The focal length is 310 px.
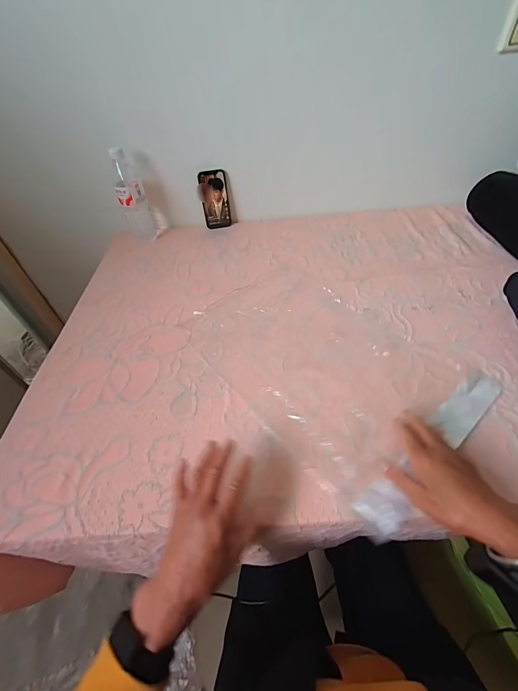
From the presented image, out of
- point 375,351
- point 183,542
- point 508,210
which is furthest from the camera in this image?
point 508,210

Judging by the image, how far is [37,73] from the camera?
685mm

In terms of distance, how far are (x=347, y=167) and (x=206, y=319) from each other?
674mm

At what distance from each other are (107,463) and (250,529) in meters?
0.23

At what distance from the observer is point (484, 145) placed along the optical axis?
0.80 m

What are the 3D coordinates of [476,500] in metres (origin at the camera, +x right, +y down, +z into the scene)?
(0.213, 0.152, 0.303)

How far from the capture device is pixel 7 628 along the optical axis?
75.4 centimetres

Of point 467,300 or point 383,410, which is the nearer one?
point 383,410

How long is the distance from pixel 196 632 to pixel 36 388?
0.79 m

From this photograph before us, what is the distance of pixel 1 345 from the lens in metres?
1.30

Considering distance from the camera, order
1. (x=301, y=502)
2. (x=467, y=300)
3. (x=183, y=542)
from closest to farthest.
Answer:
(x=183, y=542) → (x=301, y=502) → (x=467, y=300)

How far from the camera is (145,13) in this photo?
0.77 meters

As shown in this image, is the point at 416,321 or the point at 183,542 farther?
the point at 416,321

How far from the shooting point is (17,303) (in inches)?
45.23

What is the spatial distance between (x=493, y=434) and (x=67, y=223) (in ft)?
3.47

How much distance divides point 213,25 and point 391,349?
3.140 feet

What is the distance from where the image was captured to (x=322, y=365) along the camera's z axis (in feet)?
1.74

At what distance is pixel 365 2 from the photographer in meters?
0.75

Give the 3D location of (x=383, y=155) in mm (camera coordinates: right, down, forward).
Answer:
(357, -544, 886)

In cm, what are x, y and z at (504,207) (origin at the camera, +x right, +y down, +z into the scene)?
(54.6, -30.7, 68.9)

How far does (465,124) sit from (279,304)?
710 mm

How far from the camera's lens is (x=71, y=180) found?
797mm

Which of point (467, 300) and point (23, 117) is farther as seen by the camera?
point (23, 117)
